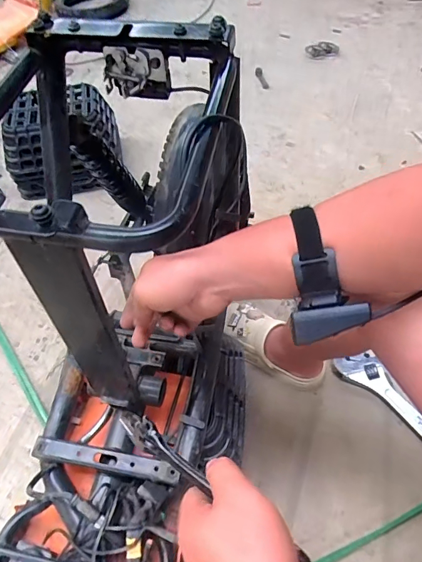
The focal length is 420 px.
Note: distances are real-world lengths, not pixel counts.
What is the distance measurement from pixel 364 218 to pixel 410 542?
2.074 ft

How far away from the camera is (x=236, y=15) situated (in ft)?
6.501

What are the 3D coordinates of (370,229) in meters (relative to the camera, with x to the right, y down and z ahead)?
(0.129, -0.041, 0.334)

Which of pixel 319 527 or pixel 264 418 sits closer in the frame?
pixel 319 527

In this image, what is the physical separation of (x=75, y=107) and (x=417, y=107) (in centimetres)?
113.5

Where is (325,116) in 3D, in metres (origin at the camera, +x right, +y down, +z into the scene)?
(0.392, -0.564, 1.427)

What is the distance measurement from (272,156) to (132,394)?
3.384ft

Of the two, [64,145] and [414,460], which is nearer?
[64,145]

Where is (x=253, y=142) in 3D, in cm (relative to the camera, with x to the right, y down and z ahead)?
(13.7, -45.1, 135.2)

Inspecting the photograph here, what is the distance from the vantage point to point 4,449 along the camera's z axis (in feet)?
2.651

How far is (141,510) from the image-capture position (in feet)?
1.564

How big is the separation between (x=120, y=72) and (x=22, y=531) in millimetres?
571

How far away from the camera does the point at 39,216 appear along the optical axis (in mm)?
262

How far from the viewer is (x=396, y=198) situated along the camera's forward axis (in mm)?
327

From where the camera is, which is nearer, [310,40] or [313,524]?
[313,524]

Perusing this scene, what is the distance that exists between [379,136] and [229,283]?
1227 mm

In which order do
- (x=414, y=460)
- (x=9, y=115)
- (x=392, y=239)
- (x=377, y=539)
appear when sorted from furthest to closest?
(x=9, y=115) > (x=414, y=460) > (x=377, y=539) > (x=392, y=239)

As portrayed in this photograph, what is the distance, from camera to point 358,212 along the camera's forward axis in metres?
0.341

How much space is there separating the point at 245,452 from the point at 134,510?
32.9 centimetres

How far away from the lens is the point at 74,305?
392 millimetres

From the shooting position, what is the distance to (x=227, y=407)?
0.655 metres

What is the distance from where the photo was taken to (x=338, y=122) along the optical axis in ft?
4.654

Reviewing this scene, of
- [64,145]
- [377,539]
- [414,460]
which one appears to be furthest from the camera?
[414,460]
